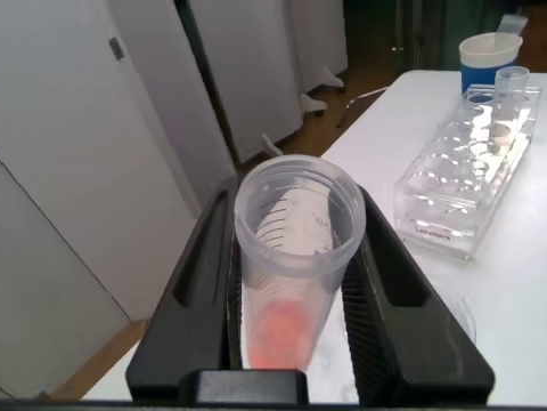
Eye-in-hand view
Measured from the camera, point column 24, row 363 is one hundred seven centimetres away.
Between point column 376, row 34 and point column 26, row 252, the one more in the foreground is point column 26, row 252.
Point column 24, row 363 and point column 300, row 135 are one hundred fifty-six centimetres apart.
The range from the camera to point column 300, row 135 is two hundred centimetres.
